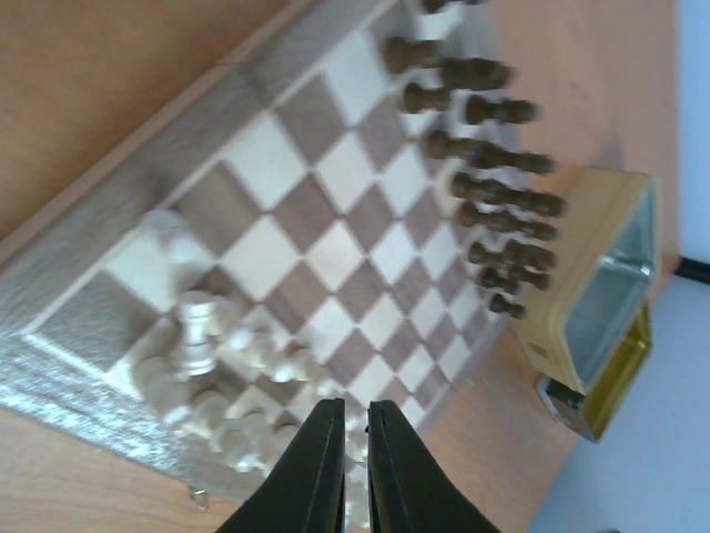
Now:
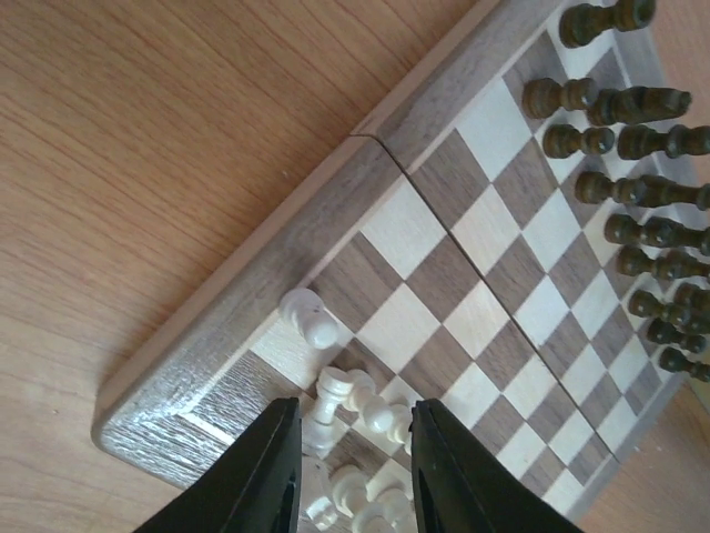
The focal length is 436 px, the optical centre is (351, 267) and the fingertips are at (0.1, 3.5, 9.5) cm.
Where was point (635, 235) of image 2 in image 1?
[472, 191]
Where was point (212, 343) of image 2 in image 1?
[61, 259]
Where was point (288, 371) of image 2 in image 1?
[148, 293]
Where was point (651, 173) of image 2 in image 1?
[485, 139]
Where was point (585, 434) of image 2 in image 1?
[427, 366]
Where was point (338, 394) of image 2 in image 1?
[202, 318]
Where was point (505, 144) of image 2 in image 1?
[364, 93]
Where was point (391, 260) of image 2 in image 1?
[255, 190]
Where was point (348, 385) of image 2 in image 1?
[211, 310]
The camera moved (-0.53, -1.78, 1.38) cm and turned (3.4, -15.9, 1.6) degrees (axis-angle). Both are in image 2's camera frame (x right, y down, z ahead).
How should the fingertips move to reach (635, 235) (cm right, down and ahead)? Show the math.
In image 1: (472, 191)
Lens distortion: small
With the camera's turn undone = (472, 191) rotated by (-3.4, 15.9, -1.6) degrees = (613, 204)
Shift in y = 204 - 235 = -31 px
Pixels from centre = 204 - 267 = -63 px
Depth = (focal length * move down - pixels from centre * move ahead) / shift = (436 * (-1.78) - (-63) * 1.38) / (-31) = (-776.08 - (-86.94)) / (-31) = -689.14 / (-31) = 22.2 cm
Right of the camera = (x - centre x) * depth / focal length = (635 - 351) * 22.2 / 436 = 14.5 cm
Down from the camera = (y - centre y) * depth / focal length = (235 - 267) * 22.2 / 436 = -1.6 cm
Offset = (right, down, depth) - fingertips = (14.5, -1.6, 22.2) - (0.1, 3.5, 9.5) = (14.4, -5.1, 12.7) cm
Between the fingers? no
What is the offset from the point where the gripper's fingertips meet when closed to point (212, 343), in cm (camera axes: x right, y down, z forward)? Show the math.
In image 1: (61, 259)
Lens distortion: small
With the camera's turn undone = (61, 259) rotated by (-3.4, 15.9, -1.6) degrees = (212, 290)
Shift in y = 290 - 343 = -53 px
Pixels from centre = 290 - 267 = 23 px
Depth = (focal length * move down - pixels from centre * move ahead) / shift = (436 * (-1.78) - 23 * 1.38) / (-53) = (-776.08 - 31.74) / (-53) = -807.82 / (-53) = 15.2 cm
Right of the camera = (x - centre x) * depth / focal length = (212 - 351) * 15.2 / 436 = -4.8 cm
Down from the camera = (y - centre y) * depth / focal length = (343 - 267) * 15.2 / 436 = 2.6 cm
Offset = (right, down, depth) - fingertips = (-4.8, 2.6, 15.2) - (0.1, 3.5, 9.5) = (-4.9, -0.9, 5.7) cm
Between the fingers? no
